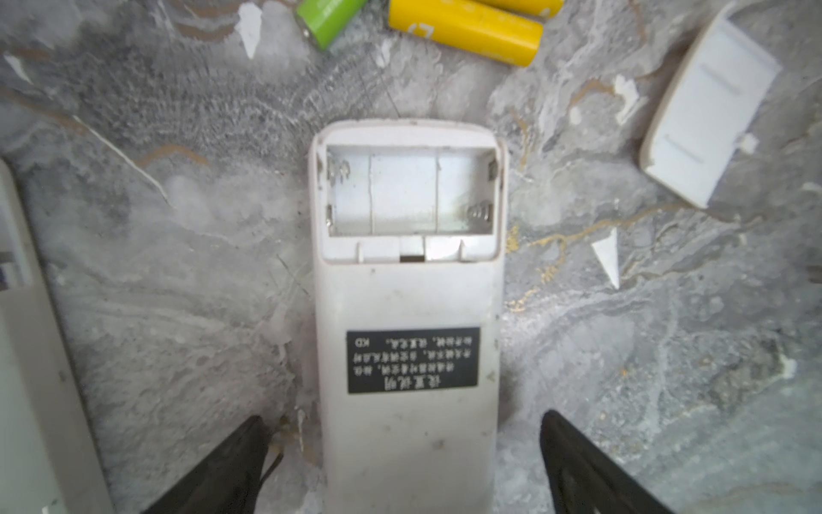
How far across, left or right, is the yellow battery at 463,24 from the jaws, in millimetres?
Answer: Right: 18 mm.
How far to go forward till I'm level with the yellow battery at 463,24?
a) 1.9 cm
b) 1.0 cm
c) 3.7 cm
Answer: c)
